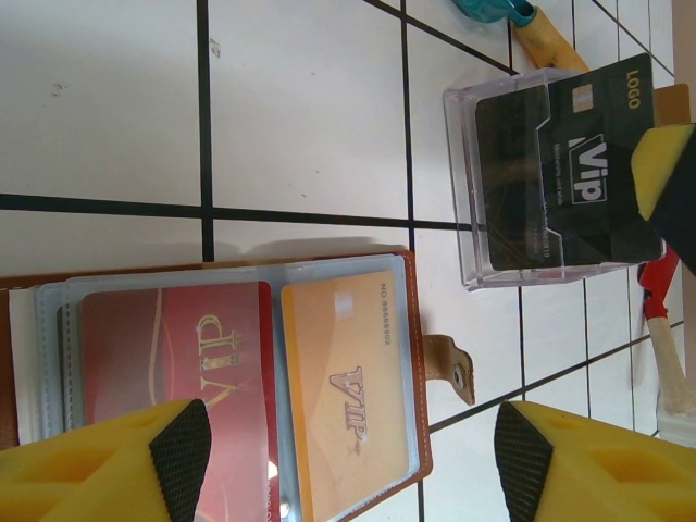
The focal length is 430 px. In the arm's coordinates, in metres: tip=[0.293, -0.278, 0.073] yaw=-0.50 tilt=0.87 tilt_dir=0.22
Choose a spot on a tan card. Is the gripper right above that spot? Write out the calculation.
Tan card: pixel (342, 326)
Going straight down, the gripper lands at: (240, 383)
Offset right in the image: about 0.041 m
Offset up in the image: about 0.015 m
Image right, in the arm's axes = (cos(yaw), sin(yaw)) = (cos(-0.50), sin(-0.50)) = (0.878, -0.479)
Image up, in the arm's axes = (-sin(yaw), cos(yaw)) = (0.479, 0.878)
Move = offset right * image right + offset up * image up = 0.041 * (0.878, -0.479) + 0.015 * (0.479, 0.878) = (0.043, -0.006) m
Target = tip + move = (0.293, -0.278) + (0.043, -0.006) = (0.336, -0.284) m
Length of the move = sqrt(0.043^2 + (-0.006)^2) = 0.043 m
Lined up (within 0.02 m)? 0.043 >= 0.02, so no
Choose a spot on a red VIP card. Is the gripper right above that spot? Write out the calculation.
Red VIP card: pixel (158, 345)
Going straight down, the gripper lands at: (240, 383)
Offset right in the image: about -0.024 m
Offset up in the image: about 0.013 m
Image right, in the arm's axes = (cos(yaw), sin(yaw)) = (cos(-0.50), sin(-0.50)) = (0.878, -0.479)
Image up, in the arm's axes = (-sin(yaw), cos(yaw)) = (0.479, 0.878)
Move = offset right * image right + offset up * image up = -0.024 * (0.878, -0.479) + 0.013 * (0.479, 0.878) = (-0.015, 0.023) m
Target = tip + move = (0.293, -0.278) + (-0.015, 0.023) = (0.278, -0.255) m
Length of the move = sqrt((-0.015)^2 + 0.023^2) = 0.027 m
Lined up (within 0.02 m)? 0.027 >= 0.02, so no
